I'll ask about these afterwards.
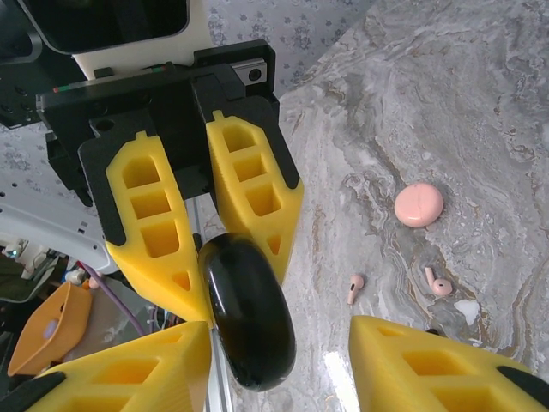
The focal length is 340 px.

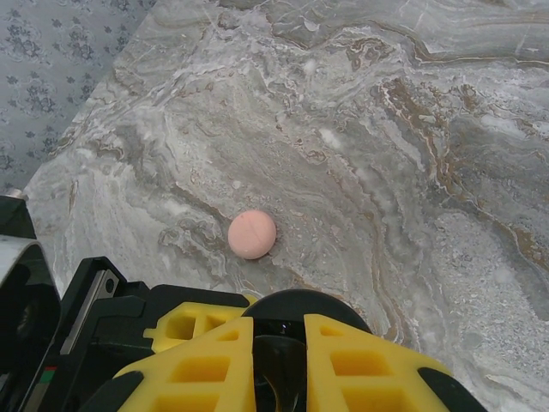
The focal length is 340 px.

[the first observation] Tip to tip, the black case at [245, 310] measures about 4.4 centimetres.
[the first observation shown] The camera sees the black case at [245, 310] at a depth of 8.6 centimetres.
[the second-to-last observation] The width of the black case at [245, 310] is 2.0 centimetres.
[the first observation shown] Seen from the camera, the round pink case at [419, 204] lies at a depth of 34.6 centimetres.
